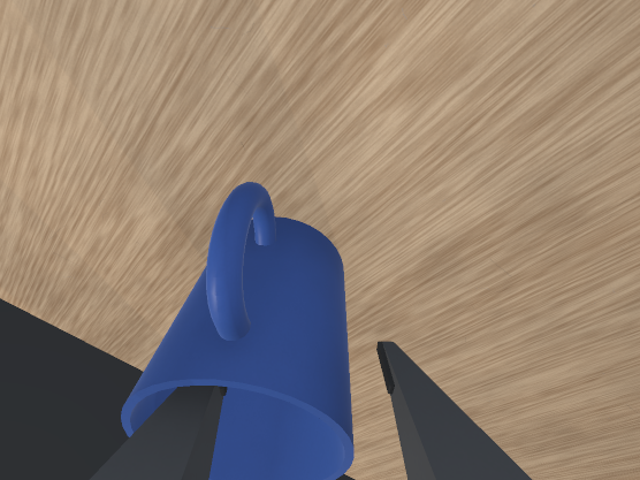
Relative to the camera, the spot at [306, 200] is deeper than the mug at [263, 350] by 58 mm.
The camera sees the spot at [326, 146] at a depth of 128 mm.
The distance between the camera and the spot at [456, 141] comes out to 125 mm.
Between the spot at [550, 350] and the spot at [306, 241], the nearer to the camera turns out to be the spot at [306, 241].
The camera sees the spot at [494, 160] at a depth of 130 mm.
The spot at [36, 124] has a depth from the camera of 125 mm.
